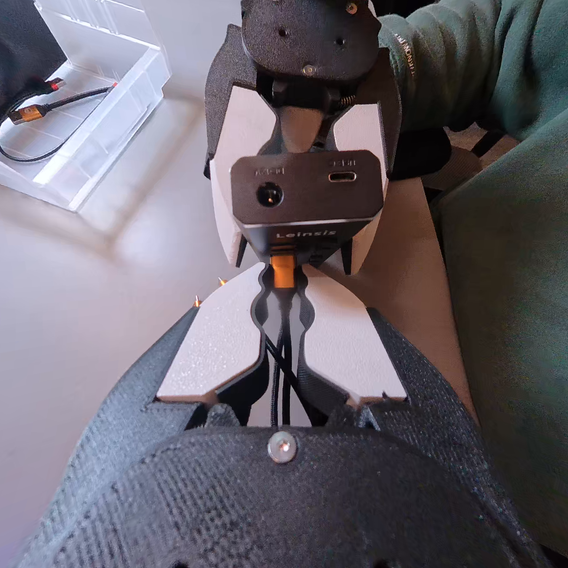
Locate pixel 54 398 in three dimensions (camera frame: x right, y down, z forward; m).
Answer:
(-0.189, 0.094, 0.197)

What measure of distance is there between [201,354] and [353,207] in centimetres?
6.8

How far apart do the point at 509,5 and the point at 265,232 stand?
1.113 ft

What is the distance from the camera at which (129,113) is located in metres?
0.249

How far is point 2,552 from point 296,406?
225mm

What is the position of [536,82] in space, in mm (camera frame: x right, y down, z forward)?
(241, -192, 228)

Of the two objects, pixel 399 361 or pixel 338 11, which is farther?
pixel 338 11

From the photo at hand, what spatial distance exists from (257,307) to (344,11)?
0.162 m

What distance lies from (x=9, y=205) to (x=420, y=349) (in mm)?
438

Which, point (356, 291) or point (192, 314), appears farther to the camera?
point (356, 291)

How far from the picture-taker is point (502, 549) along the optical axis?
38 mm

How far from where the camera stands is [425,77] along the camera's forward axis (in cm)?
23.1

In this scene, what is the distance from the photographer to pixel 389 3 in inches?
23.85

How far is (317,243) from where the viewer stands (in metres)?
0.104

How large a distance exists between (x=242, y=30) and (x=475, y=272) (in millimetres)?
258

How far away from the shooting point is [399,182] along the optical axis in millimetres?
289

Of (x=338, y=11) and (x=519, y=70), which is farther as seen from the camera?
(x=519, y=70)

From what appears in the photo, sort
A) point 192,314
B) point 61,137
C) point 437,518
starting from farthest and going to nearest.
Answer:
point 61,137
point 192,314
point 437,518

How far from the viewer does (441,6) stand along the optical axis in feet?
0.735

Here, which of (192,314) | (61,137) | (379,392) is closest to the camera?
(379,392)

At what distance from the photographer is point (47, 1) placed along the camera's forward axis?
0.839ft

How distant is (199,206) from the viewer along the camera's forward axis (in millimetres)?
262

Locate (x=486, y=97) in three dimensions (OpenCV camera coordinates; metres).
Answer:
(0.223, -0.204, 0.262)
